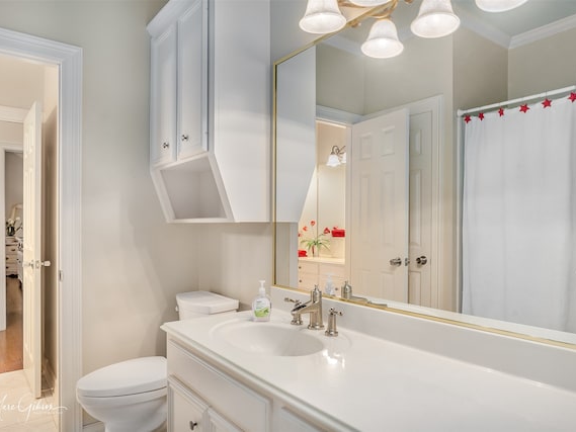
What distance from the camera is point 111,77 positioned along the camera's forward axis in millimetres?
2315

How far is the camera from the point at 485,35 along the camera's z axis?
118cm

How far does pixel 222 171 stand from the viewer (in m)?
1.78

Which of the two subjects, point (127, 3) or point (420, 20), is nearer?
point (420, 20)

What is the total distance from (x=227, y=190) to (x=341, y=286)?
67cm

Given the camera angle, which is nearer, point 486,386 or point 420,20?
point 486,386

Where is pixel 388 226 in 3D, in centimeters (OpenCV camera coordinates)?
(36, 4, 141)

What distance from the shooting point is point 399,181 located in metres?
1.38

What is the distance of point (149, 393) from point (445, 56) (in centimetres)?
191

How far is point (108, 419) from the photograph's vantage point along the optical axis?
74.2 inches

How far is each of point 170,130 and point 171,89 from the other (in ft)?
0.73

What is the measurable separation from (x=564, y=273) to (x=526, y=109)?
17.6 inches

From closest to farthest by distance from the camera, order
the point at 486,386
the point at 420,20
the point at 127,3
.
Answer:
the point at 486,386 → the point at 420,20 → the point at 127,3

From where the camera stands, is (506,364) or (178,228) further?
(178,228)

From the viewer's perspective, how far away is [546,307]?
1031 mm

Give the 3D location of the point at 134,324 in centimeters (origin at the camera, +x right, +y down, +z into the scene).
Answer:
(-93, 66, 239)

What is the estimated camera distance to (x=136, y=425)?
1938mm

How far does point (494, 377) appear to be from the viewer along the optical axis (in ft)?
3.35

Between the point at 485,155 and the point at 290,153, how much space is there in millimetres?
924

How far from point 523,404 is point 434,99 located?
0.90 metres

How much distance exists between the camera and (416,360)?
1.15 metres

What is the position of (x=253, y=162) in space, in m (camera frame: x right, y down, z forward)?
(-0.17, -0.26, 1.90)

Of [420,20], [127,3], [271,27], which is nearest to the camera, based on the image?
[420,20]
